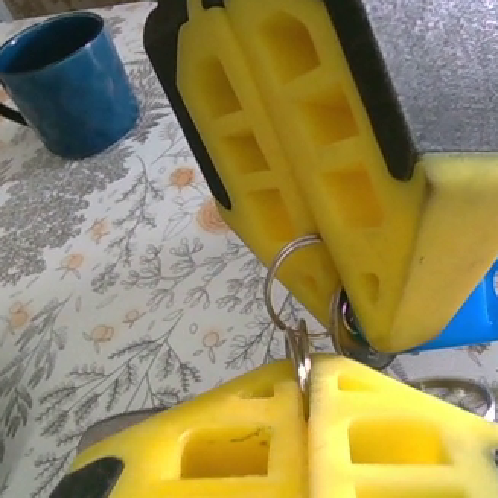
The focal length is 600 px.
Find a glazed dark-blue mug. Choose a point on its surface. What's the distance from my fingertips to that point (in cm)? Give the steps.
Where the fingertips would meet: at (309, 387), depth ≈ 9.4 cm
Glazed dark-blue mug: at (60, 69), depth ≈ 41.5 cm
Ahead = object depth - fingertip depth = 41.5 - 9.4 = 32.1 cm
Right of the fingertips ≈ -16.9 cm
Down from the fingertips ≈ -10.5 cm
Distance = √(ahead² + right² + down²) = √(32.1² + (-16.9)² + (-10.5)²) = 37.8 cm
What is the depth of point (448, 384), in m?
0.27
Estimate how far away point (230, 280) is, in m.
0.34
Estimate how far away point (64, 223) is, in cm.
41.9
